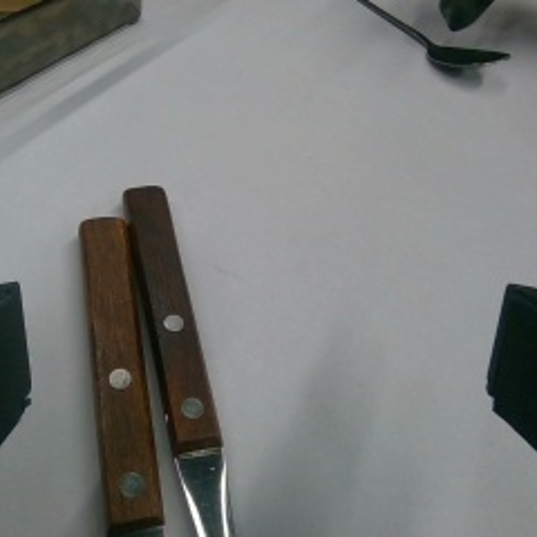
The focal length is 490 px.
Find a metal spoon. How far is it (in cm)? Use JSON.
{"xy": [455, 59], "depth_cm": 28.8}
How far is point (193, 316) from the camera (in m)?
0.145
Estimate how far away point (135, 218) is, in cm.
16.7
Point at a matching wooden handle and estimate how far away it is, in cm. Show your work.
Position in the image: (121, 397)
Opposite edges: (94, 377), (143, 371)
Size in the image = √((143 - 94)² + (377 - 371)²) = 49 px
Physical size ≈ 1.3 cm
Depth = focal length · physical size / size in the image = 490 · 1.3 / 49 = 13.0 cm
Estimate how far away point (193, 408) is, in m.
0.127
